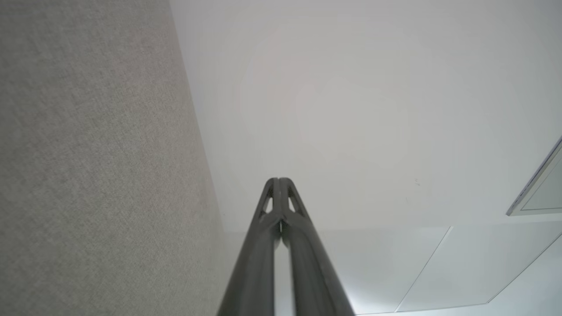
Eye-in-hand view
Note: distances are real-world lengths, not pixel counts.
est. distance pixel (113, 279) to pixel (98, 298):
0.017 metres.
closer to camera (pixel (59, 85) vs pixel (113, 279)):
Pixel (59, 85).
depth margin pixel (185, 264) over pixel (137, 224):
0.103 metres.
depth to pixel (65, 262):
0.141 metres.
range pixel (113, 216) to pixel (137, 224):
0.034 metres.
depth of pixel (98, 298):
0.165 metres.
